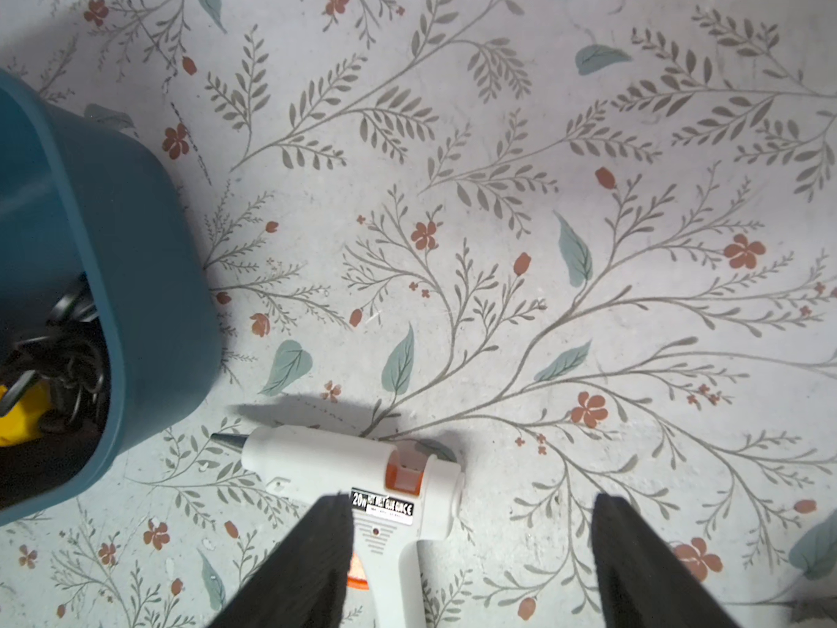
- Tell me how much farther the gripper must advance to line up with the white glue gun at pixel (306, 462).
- About 7cm.
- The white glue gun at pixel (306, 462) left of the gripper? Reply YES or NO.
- YES
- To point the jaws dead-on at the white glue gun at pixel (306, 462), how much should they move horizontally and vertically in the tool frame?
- Left by 8cm / down by 6cm.
